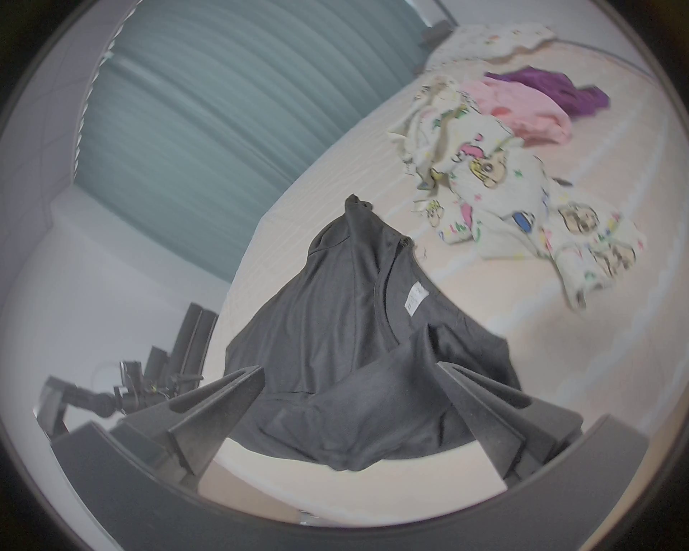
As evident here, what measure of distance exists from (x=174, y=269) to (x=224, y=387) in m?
2.672

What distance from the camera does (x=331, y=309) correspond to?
0.276 m

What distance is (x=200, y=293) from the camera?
6.449 feet

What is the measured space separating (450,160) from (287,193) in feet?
3.762

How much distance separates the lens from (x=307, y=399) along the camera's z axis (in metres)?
0.210

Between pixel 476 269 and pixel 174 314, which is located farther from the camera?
pixel 174 314

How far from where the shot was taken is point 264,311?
1.391 ft

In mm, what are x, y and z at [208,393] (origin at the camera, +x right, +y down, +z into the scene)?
(-53, 45, 55)

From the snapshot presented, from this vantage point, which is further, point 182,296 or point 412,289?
point 182,296

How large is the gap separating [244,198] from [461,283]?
1916mm

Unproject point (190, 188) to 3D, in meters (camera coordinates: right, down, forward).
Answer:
(-1.475, -0.841, 1.370)

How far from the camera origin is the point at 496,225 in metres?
0.132

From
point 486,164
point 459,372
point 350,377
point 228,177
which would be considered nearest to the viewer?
point 459,372

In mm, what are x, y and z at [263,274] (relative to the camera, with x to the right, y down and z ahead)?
(-273, -3, 603)

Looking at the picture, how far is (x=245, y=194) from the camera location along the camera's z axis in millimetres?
1547

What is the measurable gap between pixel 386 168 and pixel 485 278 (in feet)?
1.146

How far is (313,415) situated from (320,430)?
0.021 metres

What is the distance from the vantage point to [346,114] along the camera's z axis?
1.142 m

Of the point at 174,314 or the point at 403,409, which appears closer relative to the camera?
the point at 403,409

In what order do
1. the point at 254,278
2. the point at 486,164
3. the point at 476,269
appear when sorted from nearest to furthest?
the point at 486,164 → the point at 476,269 → the point at 254,278

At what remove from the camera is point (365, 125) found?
2.525ft

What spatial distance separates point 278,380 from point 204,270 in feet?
8.466

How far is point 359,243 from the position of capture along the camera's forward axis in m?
0.268
